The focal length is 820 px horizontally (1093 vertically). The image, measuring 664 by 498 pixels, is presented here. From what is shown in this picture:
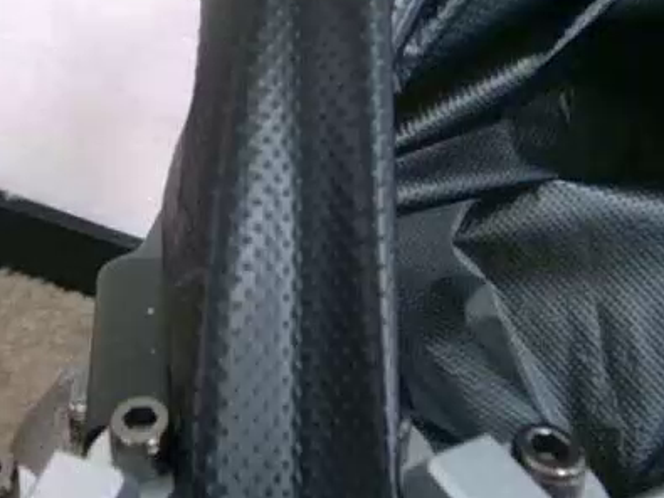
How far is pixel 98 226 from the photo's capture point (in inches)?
23.34

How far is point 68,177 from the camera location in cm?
56.3

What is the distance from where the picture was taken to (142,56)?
512mm

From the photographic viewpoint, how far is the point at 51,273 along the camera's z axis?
0.60 m

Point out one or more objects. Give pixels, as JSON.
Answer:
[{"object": "trash bag", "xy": [289, 229]}]

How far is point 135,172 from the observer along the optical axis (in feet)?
1.88

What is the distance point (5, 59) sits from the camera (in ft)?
1.62

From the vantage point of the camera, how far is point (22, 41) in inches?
19.20

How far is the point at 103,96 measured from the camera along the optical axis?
0.53 m
